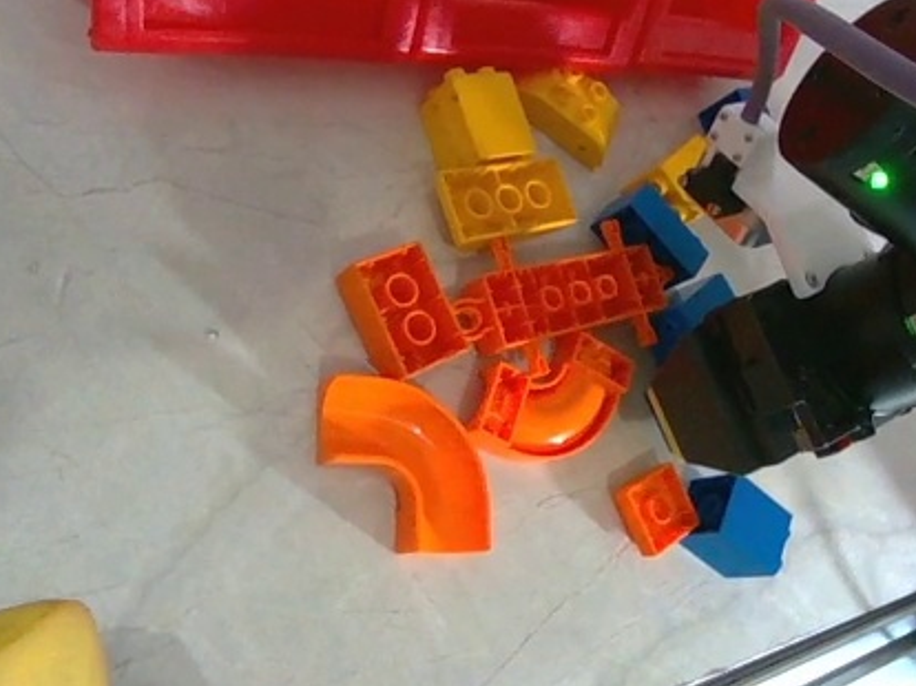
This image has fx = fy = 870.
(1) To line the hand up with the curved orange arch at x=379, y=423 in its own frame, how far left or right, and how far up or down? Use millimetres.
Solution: Left 55 millimetres, down 105 millimetres
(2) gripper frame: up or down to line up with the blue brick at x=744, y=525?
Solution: Down
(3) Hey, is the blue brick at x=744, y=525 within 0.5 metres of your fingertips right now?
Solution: Yes
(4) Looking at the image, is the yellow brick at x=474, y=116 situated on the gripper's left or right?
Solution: Left
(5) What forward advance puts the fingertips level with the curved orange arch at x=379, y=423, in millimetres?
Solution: ~206 millimetres
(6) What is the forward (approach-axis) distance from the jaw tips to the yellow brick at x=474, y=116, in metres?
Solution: ~0.297 metres
